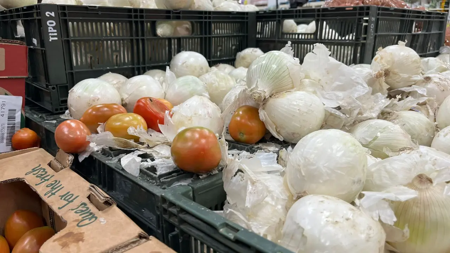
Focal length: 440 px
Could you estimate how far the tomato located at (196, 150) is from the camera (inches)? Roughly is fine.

about 21 in

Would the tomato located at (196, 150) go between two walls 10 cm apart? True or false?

true

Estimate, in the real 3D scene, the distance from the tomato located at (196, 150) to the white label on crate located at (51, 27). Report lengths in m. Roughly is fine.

about 0.45 m

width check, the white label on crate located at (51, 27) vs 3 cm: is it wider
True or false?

false

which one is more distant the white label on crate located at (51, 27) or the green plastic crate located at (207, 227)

the white label on crate

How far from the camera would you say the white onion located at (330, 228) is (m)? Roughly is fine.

about 0.42 m

